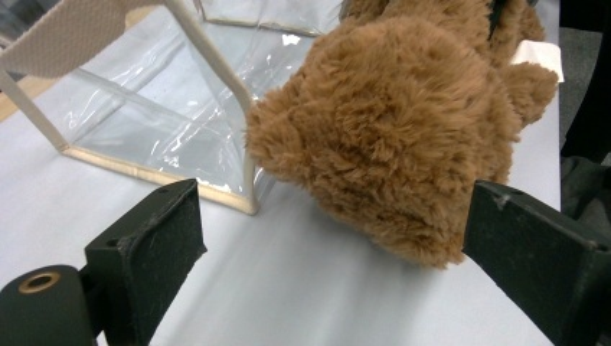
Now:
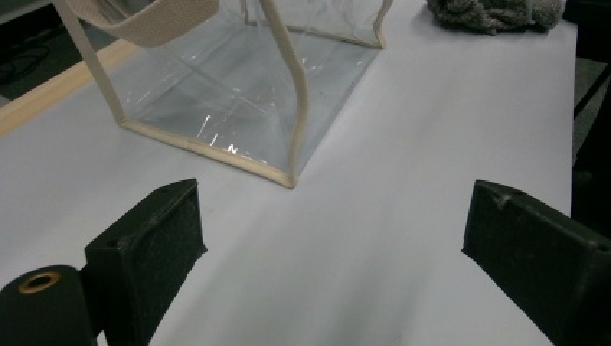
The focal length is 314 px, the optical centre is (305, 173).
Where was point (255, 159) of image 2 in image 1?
[215, 181]
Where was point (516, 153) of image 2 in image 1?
hidden
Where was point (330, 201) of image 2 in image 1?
[299, 225]
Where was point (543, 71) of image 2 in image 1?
hidden
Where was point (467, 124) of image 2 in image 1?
hidden
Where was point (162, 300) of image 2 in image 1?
on the gripper
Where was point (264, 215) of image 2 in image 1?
[226, 248]
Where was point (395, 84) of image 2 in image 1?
hidden
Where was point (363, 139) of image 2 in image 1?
hidden
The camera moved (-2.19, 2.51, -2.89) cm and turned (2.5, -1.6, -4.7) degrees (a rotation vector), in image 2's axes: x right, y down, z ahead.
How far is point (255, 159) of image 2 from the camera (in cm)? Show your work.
Match in image 1: (215, 181)
Lens distortion: small
Corrected for the turn = (215, 181) rotated by (-2.5, 1.6, 4.7) degrees = (223, 188)
Parallax in x = 223 - 255 = -32 px
Pixels from centre = 223 - 305 = -82 px
Depth = (focal length * move right - pixels from centre * move ahead) / parallax = (314 * (-2.19) - (-82) * (-2.89)) / (-32) = (-687.66 - 236.98) / (-32) = -924.64 / (-32) = 28.9 cm
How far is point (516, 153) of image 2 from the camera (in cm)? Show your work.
Match in image 1: hidden, so can't triangulate
Estimated depth: about 28.2 cm
